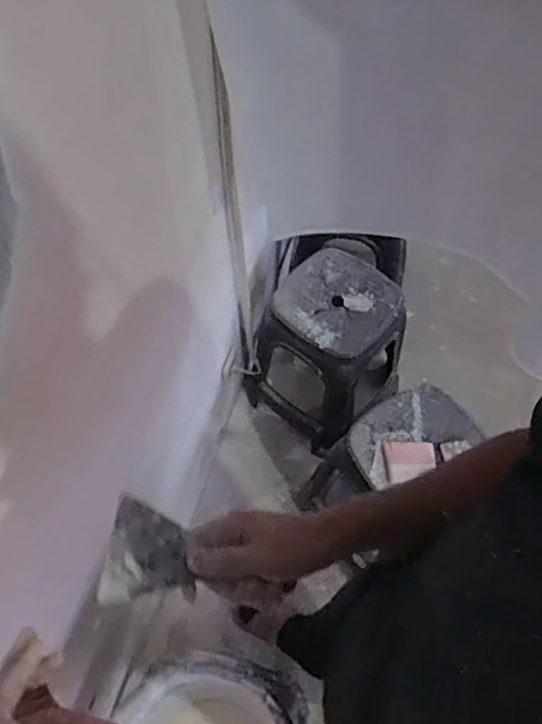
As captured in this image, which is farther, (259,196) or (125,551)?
(259,196)

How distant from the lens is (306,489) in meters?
1.70

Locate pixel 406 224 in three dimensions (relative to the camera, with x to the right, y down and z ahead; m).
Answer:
(0.243, -0.245, 1.030)

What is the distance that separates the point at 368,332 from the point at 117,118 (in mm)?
784

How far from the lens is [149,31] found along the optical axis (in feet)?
2.60

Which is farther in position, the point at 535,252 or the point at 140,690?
the point at 535,252

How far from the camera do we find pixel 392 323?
1.46 metres

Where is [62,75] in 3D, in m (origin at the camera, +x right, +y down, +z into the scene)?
(-0.308, -0.422, 0.850)

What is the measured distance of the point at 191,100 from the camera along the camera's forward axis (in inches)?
35.00

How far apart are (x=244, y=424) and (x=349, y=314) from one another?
51.7cm

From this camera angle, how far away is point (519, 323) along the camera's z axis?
1841 millimetres

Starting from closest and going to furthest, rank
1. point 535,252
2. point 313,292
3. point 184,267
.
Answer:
1. point 535,252
2. point 184,267
3. point 313,292

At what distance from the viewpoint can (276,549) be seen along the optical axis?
46.2cm

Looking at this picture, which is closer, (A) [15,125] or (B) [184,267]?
(A) [15,125]

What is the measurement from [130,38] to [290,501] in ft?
4.12

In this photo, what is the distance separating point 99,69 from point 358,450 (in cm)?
86.0

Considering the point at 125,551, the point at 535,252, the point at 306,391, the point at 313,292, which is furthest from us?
the point at 306,391

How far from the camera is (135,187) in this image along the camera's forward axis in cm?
100.9

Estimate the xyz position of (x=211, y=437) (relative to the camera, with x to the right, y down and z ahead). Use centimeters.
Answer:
(-16.8, 21.5, 162.7)

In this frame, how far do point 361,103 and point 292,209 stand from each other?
0.826 ft

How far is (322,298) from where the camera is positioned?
58.51 inches

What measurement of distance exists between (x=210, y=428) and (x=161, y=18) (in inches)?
41.31

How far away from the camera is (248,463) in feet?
5.80
